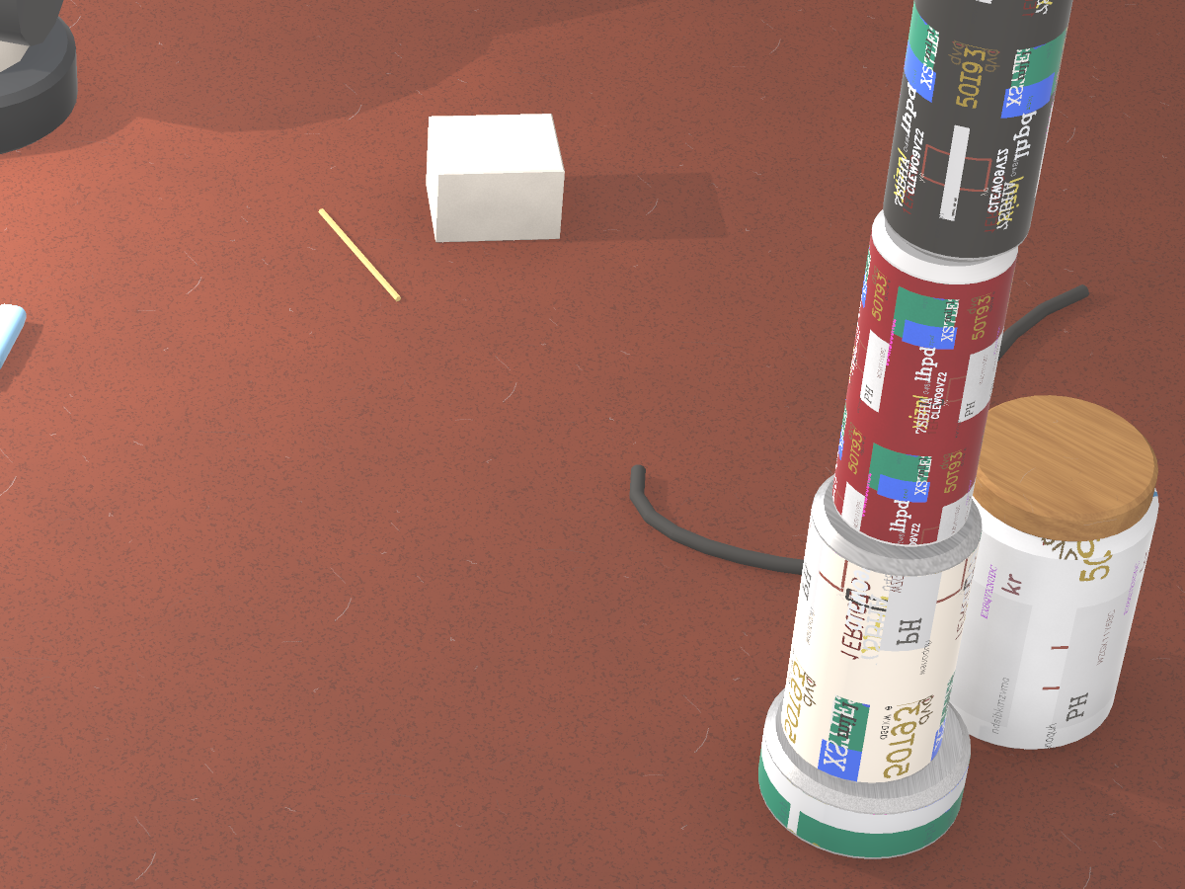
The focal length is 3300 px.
Calculate the distance from the jar at (1053, 570) to the box at (494, 178). Answer in meters. Just the number.
Answer:
0.42
camera distance: the box at (494, 178) less than the can at (918, 390)? True or false?
Answer:
false
Depth reading at the jar at (1053, 570)? Answer in meters. Just the number.
Answer:
1.32
Please give distance of the point at (1042, 602) from the can at (918, 390). Answer in meters. Just the number.
Answer:
0.17
